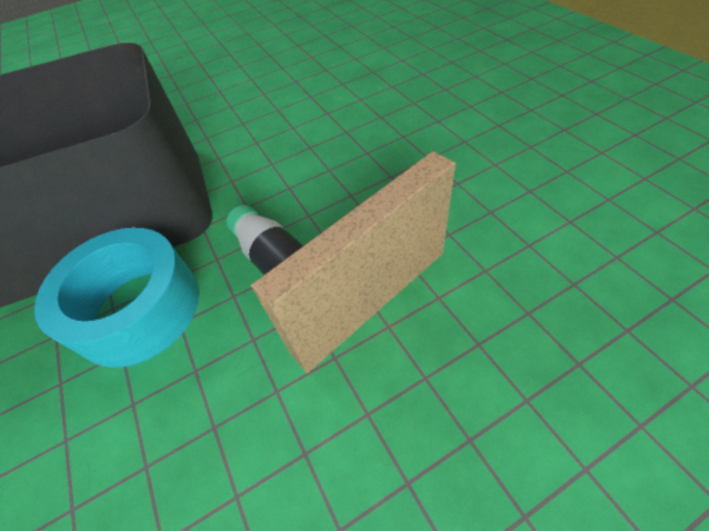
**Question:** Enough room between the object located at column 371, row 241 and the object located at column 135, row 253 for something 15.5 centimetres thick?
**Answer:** no

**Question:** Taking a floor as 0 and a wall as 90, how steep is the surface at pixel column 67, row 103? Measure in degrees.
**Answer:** 90 degrees

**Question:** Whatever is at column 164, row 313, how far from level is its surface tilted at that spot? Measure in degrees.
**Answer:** 90 degrees

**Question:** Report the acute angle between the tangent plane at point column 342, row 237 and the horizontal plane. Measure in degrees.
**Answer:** 1 degree

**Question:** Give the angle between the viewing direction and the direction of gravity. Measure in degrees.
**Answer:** 36 degrees

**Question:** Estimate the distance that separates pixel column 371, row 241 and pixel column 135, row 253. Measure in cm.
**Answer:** 22.9 centimetres

